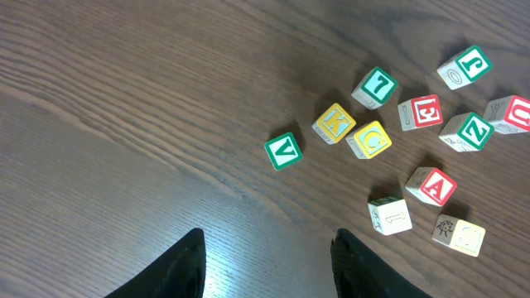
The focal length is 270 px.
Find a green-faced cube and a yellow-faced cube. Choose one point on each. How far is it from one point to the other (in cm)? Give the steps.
Green-faced cube: pixel (466, 132), depth ≈ 27.1 cm
Yellow-faced cube: pixel (334, 124), depth ≈ 27.1 cm
Offset in the image plane ≈ 13.6 cm
Depth offset = 27.1 − 27.1 = 0.0 cm
Distance = √(offset in the image plane² + depth offset²) = √(13.6² + 0.0²) = 13.6 cm
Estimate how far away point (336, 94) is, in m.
0.304
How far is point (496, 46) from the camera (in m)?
0.307
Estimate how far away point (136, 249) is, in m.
0.294
